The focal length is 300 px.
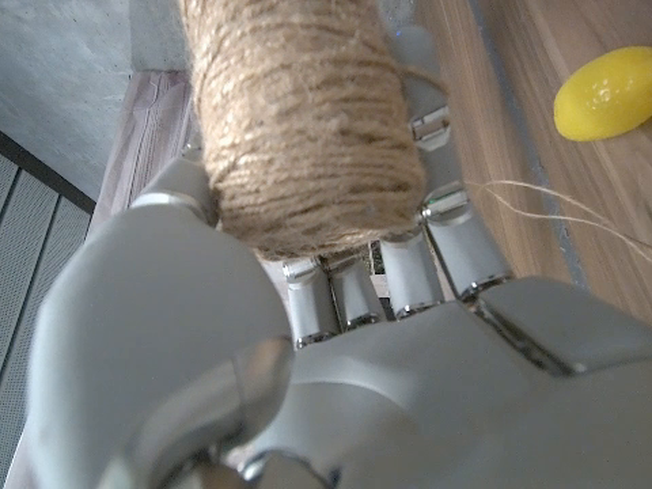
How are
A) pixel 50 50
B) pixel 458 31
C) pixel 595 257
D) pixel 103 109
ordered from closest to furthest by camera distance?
pixel 595 257
pixel 458 31
pixel 50 50
pixel 103 109

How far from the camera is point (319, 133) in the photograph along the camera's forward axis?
0.247ft

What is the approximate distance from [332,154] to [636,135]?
0.326 metres

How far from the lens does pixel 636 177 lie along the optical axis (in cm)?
27.3

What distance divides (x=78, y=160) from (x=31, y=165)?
179mm

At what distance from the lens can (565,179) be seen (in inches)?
13.69

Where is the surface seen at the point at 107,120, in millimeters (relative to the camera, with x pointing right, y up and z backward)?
(-839, 438, -1109)

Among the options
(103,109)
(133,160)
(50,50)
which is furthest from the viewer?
(103,109)

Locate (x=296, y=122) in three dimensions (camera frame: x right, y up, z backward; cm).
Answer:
(-0.7, 2.8, -7.5)

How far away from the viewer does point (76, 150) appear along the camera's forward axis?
1237 mm

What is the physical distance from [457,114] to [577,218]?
13.59 inches

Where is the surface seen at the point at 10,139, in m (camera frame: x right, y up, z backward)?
(-1.300, 0.398, -1.155)

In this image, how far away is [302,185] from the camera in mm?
75

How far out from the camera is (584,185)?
0.325m

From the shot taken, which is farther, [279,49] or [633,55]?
[633,55]

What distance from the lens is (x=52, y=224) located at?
130.7cm

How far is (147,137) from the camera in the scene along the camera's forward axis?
80.2 cm

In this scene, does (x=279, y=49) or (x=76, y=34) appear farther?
(x=76, y=34)

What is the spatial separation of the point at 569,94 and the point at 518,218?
0.193 metres

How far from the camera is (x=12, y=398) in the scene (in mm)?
1053

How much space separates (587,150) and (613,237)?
8.2 centimetres

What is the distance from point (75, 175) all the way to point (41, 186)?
0.142 metres

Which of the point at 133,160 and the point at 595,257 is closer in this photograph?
the point at 595,257
